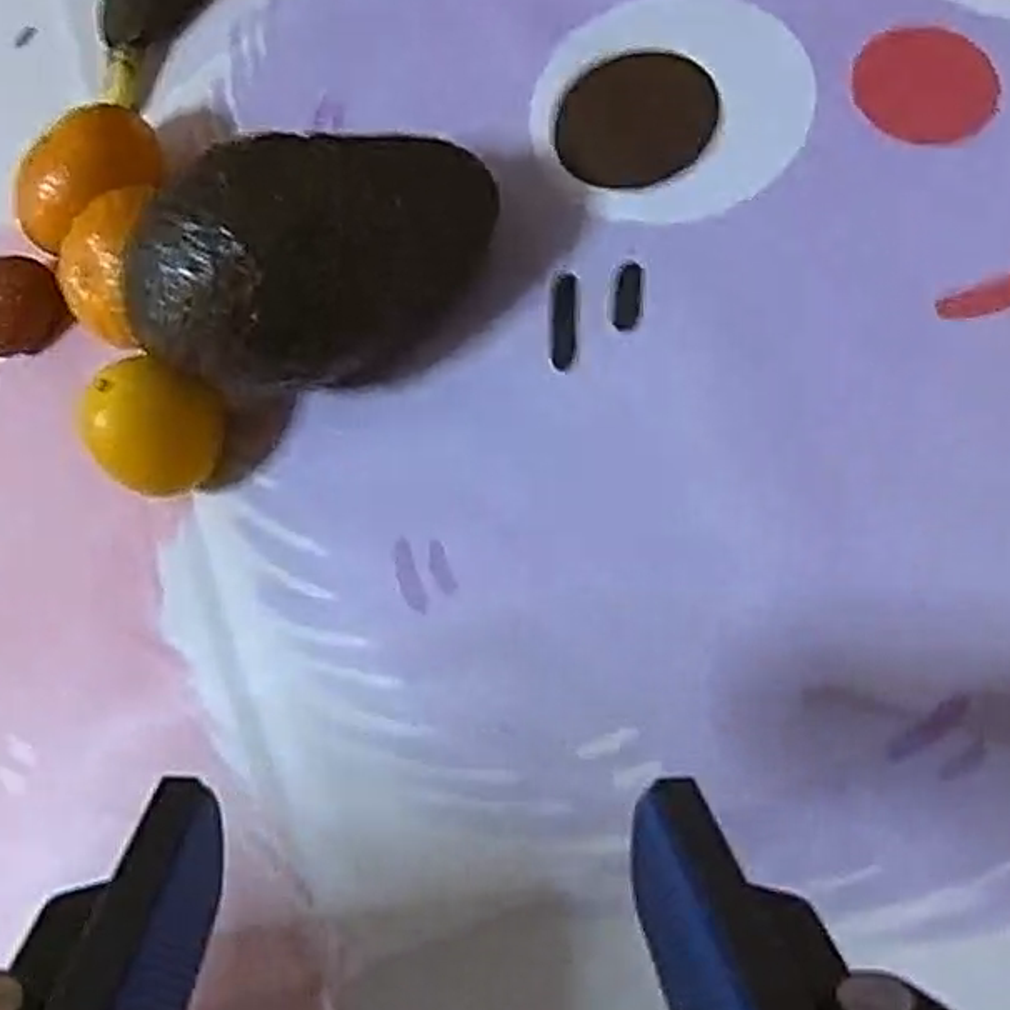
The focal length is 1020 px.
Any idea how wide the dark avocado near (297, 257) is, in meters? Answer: Maybe 0.053 m.
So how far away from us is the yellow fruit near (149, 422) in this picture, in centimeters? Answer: Maybe 22.3 cm.
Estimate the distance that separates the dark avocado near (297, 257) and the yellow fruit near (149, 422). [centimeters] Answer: roughly 5.4 cm
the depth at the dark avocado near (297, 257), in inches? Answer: 7.8 in.
